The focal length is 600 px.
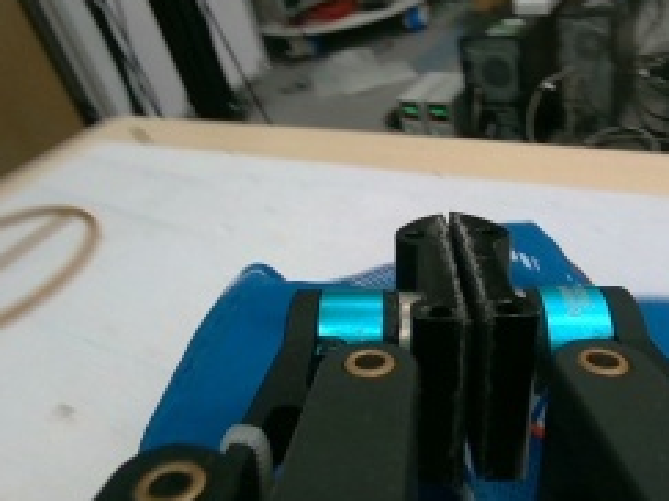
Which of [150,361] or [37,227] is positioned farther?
[37,227]

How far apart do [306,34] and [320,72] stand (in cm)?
28.1

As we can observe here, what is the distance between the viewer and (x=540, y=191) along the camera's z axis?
359 millimetres

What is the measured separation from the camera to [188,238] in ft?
1.388

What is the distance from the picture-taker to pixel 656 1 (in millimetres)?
2356

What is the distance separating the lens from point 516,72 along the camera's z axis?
1.465m

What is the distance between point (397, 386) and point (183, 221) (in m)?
0.396

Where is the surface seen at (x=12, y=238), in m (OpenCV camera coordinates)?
(-0.253, -0.010, 0.494)

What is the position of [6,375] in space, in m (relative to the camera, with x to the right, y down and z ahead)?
(-0.182, 0.070, 0.350)

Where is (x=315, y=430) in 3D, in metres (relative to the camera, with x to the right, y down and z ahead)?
(-0.002, 0.018, 0.061)

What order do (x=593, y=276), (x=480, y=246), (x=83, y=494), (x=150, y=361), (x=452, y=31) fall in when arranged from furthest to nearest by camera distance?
(x=452, y=31)
(x=150, y=361)
(x=593, y=276)
(x=83, y=494)
(x=480, y=246)

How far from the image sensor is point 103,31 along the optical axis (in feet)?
4.052

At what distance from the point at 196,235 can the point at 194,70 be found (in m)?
1.125

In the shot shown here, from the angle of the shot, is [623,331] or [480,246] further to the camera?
[480,246]

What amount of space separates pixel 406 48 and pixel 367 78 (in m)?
0.335

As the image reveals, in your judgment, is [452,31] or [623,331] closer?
[623,331]

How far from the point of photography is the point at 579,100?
1.616 metres

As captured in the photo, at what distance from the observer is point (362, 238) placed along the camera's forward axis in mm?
368

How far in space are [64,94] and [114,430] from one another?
1.895 m

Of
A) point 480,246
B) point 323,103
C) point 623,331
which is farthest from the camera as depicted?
point 323,103

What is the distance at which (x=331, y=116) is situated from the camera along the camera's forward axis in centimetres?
225.3

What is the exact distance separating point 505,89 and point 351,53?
4.639 ft

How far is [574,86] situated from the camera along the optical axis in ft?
5.222
